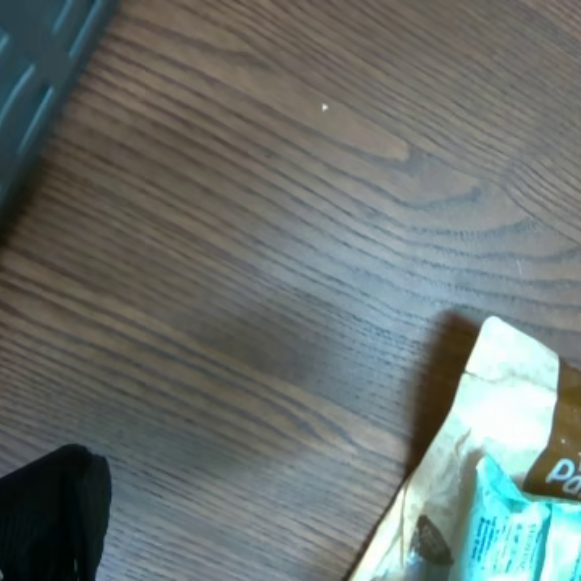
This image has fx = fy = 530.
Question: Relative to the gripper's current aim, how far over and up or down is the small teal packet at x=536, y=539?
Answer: Right 7.6 cm, then down 11.3 cm

